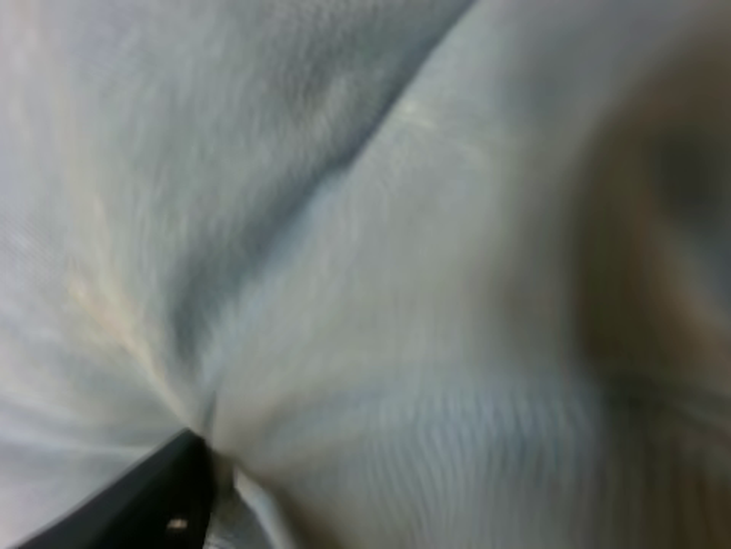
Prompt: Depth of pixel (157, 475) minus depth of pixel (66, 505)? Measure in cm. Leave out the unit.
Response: -4.3

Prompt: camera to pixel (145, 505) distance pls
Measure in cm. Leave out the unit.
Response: 6.6

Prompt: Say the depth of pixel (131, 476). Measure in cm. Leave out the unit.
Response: 7.0

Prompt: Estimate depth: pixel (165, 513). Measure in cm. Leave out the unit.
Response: 7.2

